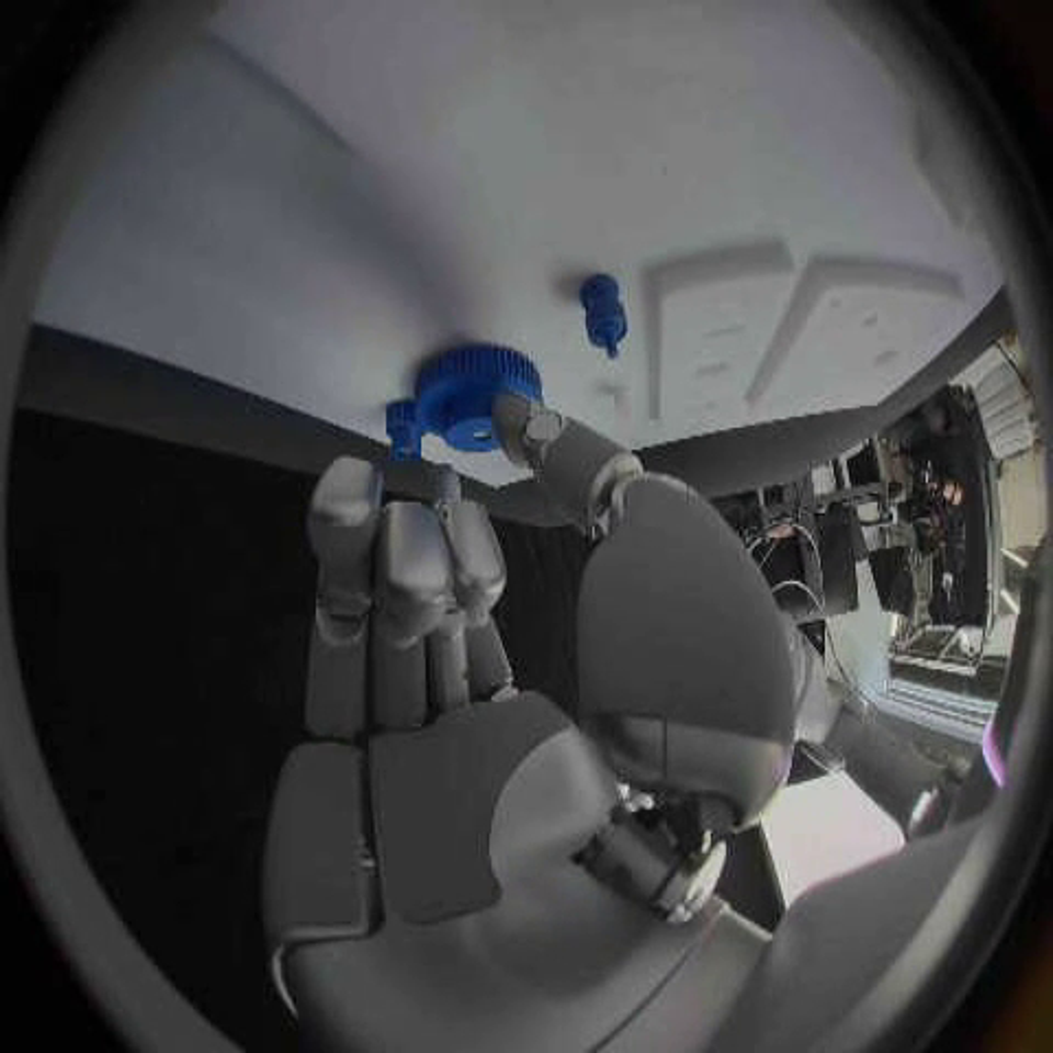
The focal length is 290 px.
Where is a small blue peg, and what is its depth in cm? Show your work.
Pixel: (602, 312)
Opposite edges: (596, 275), (613, 359)
Span in pixels = sqrt((613 - 596)**2 + (359 - 275)**2) = 86 px
Actual span ~ 2.4 cm
Depth = focal length * actual span / span in pixels = 290 * 2.4 / 86 = 8.1 cm
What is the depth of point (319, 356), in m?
0.095
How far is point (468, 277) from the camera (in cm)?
7.9
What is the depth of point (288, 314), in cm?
7.2
